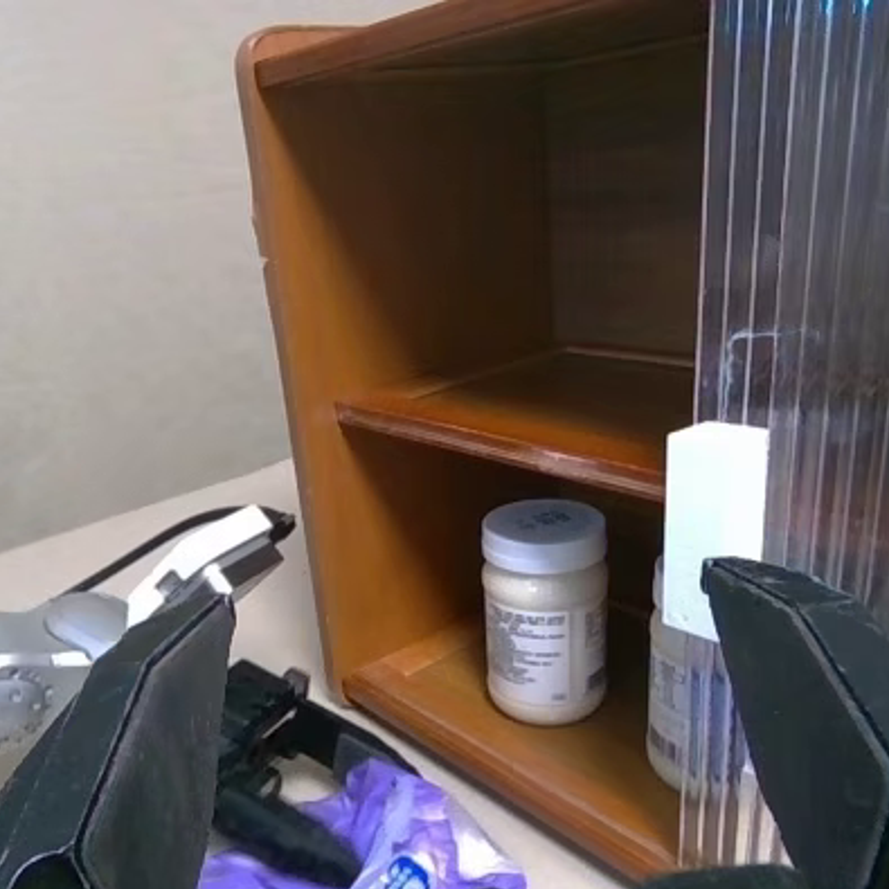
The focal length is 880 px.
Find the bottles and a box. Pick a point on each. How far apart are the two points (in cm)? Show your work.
Bottles: at (543, 608), depth ≈ 36.7 cm
Box: at (392, 842), depth ≈ 30.0 cm
Gap across the image ≈ 9.9 cm
Depth gap = 36.7 - 30.0 = 6.7 cm
Total distance = √(gap across the image² + depth gap²) = √(9.9² + 6.7²) = 12.0 cm
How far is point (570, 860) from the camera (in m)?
0.344
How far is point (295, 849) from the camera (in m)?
0.314
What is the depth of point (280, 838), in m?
0.317
